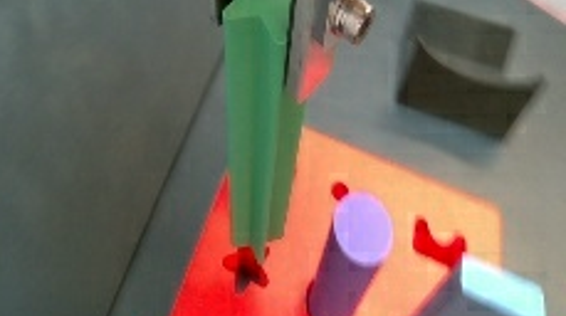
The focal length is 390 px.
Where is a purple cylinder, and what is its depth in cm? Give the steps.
Position in the image: (359, 235)
Edges: (323, 255), (374, 272)
Span in the image = sqrt((374 - 323)^2 + (272 - 255)^2) = 54 px
Physical span ≈ 3.2 cm
Depth = focal length * physical span / span in the image = 390 * 3.2 / 54 = 23.1 cm
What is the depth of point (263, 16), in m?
0.135
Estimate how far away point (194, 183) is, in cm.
39.9
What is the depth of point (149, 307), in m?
0.342
